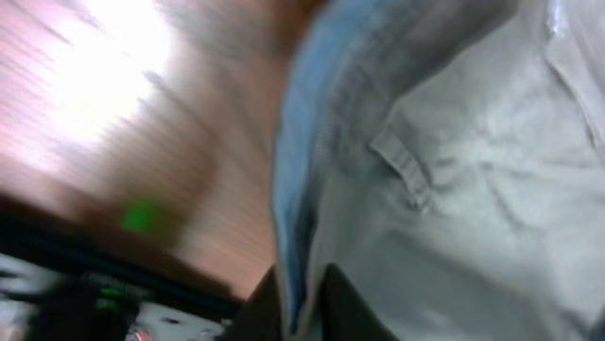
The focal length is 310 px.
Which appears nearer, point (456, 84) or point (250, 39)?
point (250, 39)

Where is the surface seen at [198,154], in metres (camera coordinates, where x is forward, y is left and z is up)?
(0.186, 0.064, 0.010)

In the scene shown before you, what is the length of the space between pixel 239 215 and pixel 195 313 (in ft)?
0.31

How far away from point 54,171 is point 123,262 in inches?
3.44

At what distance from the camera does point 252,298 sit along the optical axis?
2.76 inches

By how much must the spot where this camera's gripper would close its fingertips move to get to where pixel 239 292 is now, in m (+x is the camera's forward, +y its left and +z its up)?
(0.188, 0.060, -0.078)

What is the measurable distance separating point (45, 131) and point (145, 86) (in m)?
0.06

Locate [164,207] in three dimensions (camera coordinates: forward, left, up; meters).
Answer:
(0.206, 0.095, -0.025)

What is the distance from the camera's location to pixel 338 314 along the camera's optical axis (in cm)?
6.5

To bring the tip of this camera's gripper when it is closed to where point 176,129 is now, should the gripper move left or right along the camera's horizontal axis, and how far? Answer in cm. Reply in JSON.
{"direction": "left", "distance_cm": 7.2}

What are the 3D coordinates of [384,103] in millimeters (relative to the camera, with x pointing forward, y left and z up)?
(179, -46, 39)

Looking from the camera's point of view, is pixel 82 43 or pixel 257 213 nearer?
pixel 82 43

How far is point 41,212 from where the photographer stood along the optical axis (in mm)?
190

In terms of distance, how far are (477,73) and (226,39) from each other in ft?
0.47

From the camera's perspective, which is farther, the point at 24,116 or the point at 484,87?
the point at 484,87

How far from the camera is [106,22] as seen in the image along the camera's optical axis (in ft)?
0.45

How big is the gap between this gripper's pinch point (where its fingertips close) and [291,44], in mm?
117

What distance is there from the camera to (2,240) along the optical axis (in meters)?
0.18

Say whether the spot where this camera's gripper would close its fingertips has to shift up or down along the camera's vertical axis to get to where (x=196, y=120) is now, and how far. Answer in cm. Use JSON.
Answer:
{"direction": "up", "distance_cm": 6.2}

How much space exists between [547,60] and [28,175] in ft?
1.01

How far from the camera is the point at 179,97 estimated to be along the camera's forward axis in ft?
0.53

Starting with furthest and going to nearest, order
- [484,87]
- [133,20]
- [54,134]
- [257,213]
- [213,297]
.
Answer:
1. [213,297]
2. [257,213]
3. [484,87]
4. [54,134]
5. [133,20]

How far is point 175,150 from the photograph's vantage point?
0.18 meters

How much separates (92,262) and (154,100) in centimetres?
12.8

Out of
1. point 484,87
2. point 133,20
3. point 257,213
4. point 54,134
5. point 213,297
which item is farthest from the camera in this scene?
point 213,297

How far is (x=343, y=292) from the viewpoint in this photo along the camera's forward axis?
7.4cm

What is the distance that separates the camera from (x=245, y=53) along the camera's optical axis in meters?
0.16
